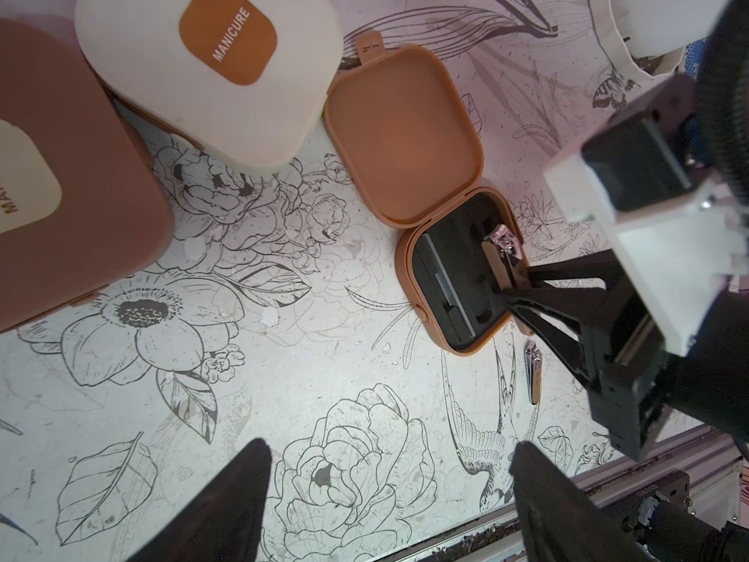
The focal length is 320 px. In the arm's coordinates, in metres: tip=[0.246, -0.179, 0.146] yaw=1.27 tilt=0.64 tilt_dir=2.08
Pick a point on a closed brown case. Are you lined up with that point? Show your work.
Closed brown case: pixel (43, 176)
Going straight down, the gripper lands at: (302, 354)
Error right in the image ≈ -0.114 m
Error up in the image ≈ 0.092 m
Image right, in the arm's axes = (cos(yaw), sin(yaw)) = (cos(1.27), sin(1.27)) = (0.296, 0.955)
Image up, in the arm's axes = (-sin(yaw), cos(yaw)) = (-0.955, 0.296)
Move = error right × image right + error up × image up = -0.114 × (0.296, 0.955) + 0.092 × (-0.955, 0.296) = (-0.122, -0.082) m
Target = tip + move = (0.246, -0.179) + (-0.122, -0.082) = (0.124, -0.261) m
Length of the move = √((-0.122)² + (-0.082)²) = 0.147 m
Lined up (within 0.02 m)? 0.147 ≥ 0.02, so no
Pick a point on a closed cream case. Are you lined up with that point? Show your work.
Closed cream case: pixel (211, 74)
Going straight down, the gripper lands at: (302, 354)
Error right in the image ≈ -0.050 m
Error up in the image ≈ 0.149 m
Image right, in the arm's axes = (cos(yaw), sin(yaw)) = (cos(1.27), sin(1.27)) = (0.296, 0.955)
Image up, in the arm's axes = (-sin(yaw), cos(yaw)) = (-0.955, 0.296)
Move = error right × image right + error up × image up = -0.050 × (0.296, 0.955) + 0.149 × (-0.955, 0.296) = (-0.157, -0.004) m
Target = tip + move = (0.246, -0.179) + (-0.157, -0.004) = (0.089, -0.183) m
Length of the move = √((-0.157)² + (-0.004)²) = 0.157 m
Lined up (within 0.02 m)? 0.157 ≥ 0.02, so no
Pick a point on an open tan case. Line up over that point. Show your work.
Open tan case: pixel (450, 275)
Going straight down, the gripper lands at: (302, 354)
Error right in the image ≈ 0.109 m
Error up in the image ≈ 0.051 m
Image right, in the arm's axes = (cos(yaw), sin(yaw)) = (cos(1.27), sin(1.27)) = (0.296, 0.955)
Image up, in the arm's axes = (-sin(yaw), cos(yaw)) = (-0.955, 0.296)
Move = error right × image right + error up × image up = 0.109 × (0.296, 0.955) + 0.051 × (-0.955, 0.296) = (-0.016, 0.119) m
Target = tip + move = (0.246, -0.179) + (-0.016, 0.119) = (0.230, -0.060) m
Length of the move = √((-0.016)² + 0.119²) = 0.120 m
Lined up already (within 0.02 m)? 0.120 ≥ 0.02, so no
